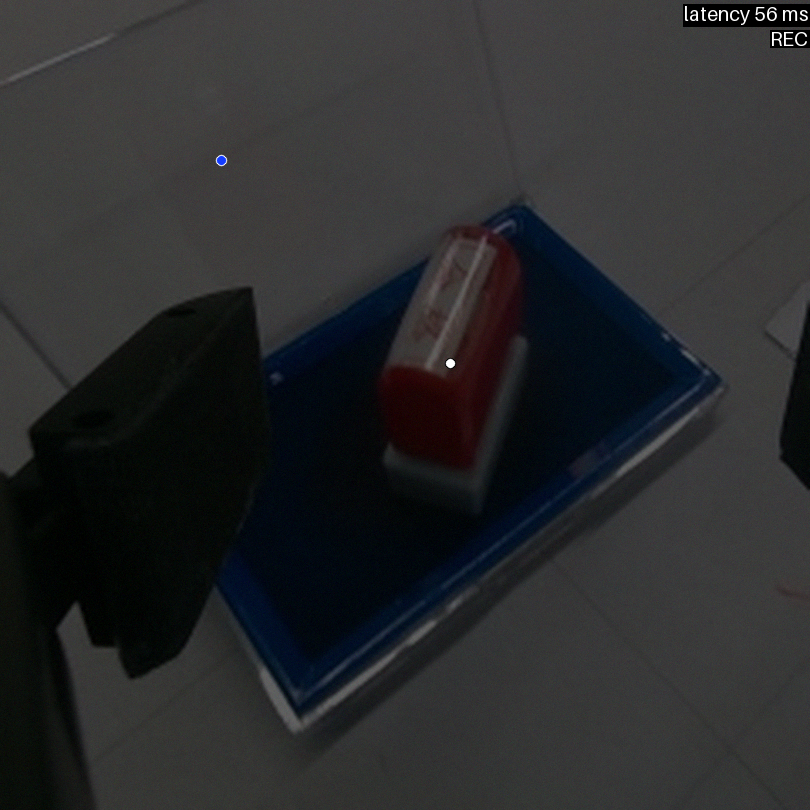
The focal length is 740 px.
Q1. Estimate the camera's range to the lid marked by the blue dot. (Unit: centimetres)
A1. 20.6 cm or so.

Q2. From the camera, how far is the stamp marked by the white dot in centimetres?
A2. Its depth is about 14.9 cm.

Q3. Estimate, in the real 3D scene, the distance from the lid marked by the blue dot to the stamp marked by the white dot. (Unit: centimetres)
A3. 10.7 cm

